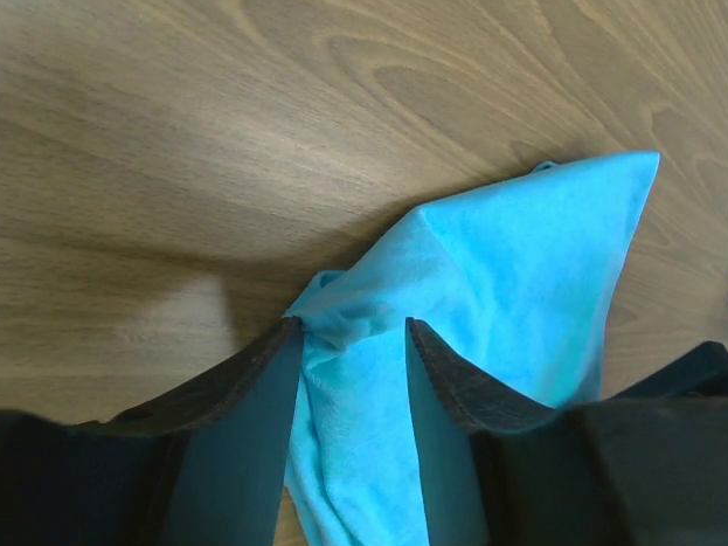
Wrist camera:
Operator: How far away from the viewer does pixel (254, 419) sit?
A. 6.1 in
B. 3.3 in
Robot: B
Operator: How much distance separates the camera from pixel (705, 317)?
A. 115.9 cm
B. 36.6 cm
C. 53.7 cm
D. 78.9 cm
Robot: C
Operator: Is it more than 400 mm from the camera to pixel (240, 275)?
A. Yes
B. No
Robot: B
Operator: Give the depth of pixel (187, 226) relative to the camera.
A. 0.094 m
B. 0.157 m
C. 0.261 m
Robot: B
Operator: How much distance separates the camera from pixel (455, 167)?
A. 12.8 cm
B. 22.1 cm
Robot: B
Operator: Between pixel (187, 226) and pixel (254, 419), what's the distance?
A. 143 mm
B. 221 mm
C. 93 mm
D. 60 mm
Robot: C
